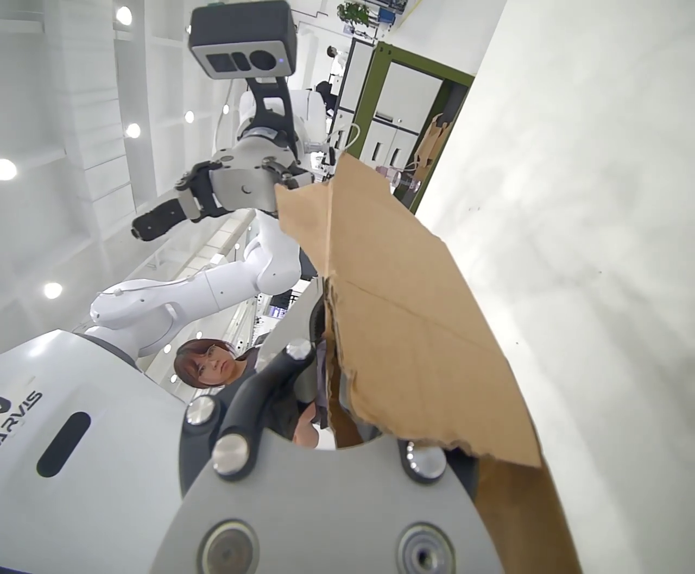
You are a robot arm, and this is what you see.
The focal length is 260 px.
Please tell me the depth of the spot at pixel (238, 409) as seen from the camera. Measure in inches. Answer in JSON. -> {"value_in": 2.5}
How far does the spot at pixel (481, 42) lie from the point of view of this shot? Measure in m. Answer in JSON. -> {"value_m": 1.451}
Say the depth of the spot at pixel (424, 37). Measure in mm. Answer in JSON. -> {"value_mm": 2535}
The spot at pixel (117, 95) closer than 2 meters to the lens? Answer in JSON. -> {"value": false}
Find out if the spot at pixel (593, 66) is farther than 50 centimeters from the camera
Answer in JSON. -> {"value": false}
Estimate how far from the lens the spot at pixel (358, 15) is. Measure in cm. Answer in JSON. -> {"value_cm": 409.3}
